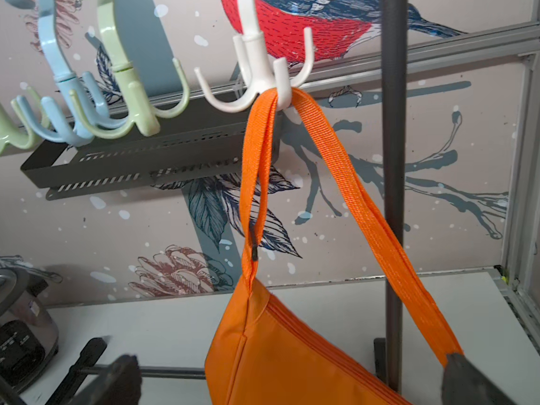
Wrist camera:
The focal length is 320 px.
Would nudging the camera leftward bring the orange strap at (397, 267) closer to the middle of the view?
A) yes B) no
B

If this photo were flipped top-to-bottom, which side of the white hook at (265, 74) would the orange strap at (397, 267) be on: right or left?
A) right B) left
A

